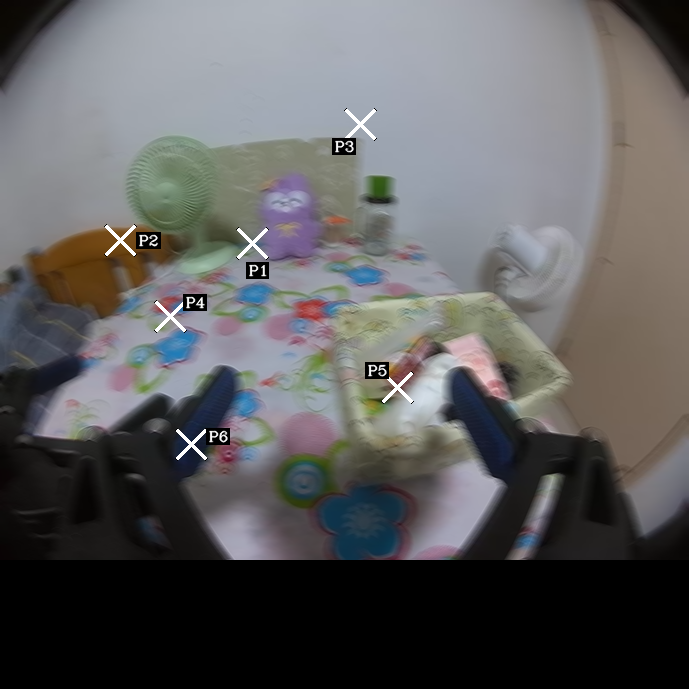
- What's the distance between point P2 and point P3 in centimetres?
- 80.0 centimetres
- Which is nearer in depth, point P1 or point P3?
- point P3
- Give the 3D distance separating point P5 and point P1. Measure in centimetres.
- 62.8 centimetres
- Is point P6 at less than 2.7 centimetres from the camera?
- no
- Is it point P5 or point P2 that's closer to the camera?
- point P5
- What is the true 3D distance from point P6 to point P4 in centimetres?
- 43.6 centimetres
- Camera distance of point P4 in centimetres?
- 41.1 centimetres
